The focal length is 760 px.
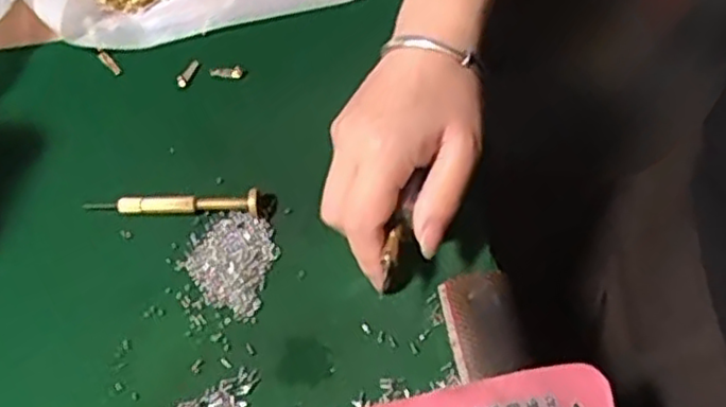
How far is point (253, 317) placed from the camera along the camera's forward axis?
0.370 metres

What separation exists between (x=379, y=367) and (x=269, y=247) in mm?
84

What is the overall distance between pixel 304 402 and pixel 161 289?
0.093m

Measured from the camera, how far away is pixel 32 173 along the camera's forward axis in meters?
0.418

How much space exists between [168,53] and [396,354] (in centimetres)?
23.1

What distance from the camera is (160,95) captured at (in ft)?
1.454

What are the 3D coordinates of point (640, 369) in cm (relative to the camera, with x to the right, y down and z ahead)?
(15.7, 9.4, 42.9)

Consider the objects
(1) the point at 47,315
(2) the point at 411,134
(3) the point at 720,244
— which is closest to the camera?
(2) the point at 411,134

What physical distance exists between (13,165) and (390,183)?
221 millimetres

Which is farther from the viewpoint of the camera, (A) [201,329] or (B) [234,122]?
(B) [234,122]

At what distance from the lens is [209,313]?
371mm

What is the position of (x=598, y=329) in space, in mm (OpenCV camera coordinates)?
(152, 81, 489)

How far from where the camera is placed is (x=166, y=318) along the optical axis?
37.1cm

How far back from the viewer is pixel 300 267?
15.14 inches

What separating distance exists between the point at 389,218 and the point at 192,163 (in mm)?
136

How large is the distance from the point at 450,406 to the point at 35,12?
341 mm

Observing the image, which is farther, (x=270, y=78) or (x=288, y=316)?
(x=270, y=78)

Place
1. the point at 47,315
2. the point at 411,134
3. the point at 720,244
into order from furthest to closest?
the point at 720,244
the point at 47,315
the point at 411,134

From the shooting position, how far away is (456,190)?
0.349 meters

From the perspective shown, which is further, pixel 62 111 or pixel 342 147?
pixel 62 111

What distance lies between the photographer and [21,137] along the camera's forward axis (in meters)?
0.430

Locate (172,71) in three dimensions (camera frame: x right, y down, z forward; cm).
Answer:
(-11.3, -7.9, 45.0)

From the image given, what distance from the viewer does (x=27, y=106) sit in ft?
1.452
